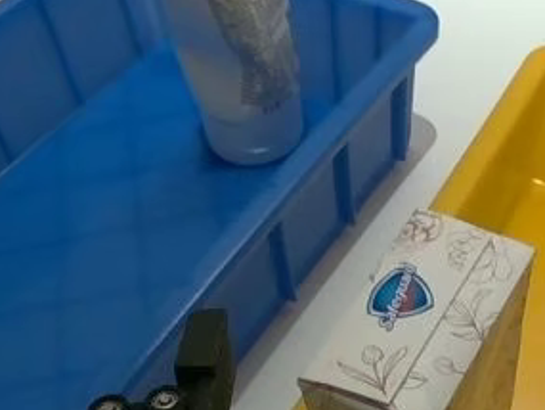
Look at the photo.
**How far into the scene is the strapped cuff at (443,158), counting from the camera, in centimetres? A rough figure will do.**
not in this picture

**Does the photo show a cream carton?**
yes

